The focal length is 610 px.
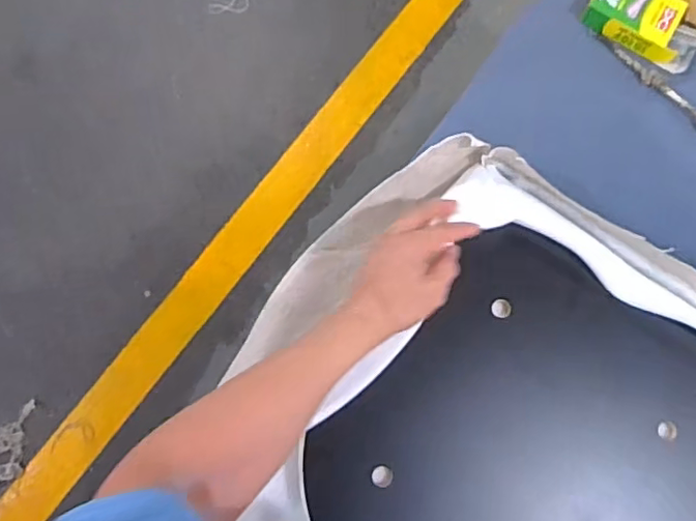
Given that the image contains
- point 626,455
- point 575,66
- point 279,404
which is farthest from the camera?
point 575,66

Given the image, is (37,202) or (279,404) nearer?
(279,404)

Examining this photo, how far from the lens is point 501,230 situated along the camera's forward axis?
0.663 metres

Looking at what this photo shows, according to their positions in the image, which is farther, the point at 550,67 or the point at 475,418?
the point at 550,67

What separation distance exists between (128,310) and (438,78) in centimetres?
101.1

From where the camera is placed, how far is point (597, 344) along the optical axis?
0.654 meters

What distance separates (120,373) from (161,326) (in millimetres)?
143

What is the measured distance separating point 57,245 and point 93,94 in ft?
1.305

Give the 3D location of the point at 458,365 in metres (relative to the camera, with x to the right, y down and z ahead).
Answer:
(0.124, 0.118, 0.669)

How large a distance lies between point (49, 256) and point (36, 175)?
0.206 m

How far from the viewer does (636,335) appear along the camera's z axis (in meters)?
0.650

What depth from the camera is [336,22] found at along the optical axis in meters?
1.715

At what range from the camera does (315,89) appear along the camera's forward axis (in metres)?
1.667

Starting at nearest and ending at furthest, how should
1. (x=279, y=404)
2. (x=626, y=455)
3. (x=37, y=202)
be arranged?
(x=279, y=404)
(x=626, y=455)
(x=37, y=202)

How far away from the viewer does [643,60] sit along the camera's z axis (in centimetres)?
78.9

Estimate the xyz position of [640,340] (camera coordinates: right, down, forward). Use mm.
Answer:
(321, 88, 649)

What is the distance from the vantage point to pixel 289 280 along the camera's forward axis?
27.62 inches

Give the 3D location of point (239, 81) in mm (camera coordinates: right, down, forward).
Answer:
(-284, -470, 1655)

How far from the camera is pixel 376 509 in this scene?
628mm

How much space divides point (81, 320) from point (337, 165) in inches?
29.22

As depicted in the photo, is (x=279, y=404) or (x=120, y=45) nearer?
(x=279, y=404)

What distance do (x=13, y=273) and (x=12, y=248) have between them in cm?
6.5

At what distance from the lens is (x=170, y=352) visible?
4.826ft
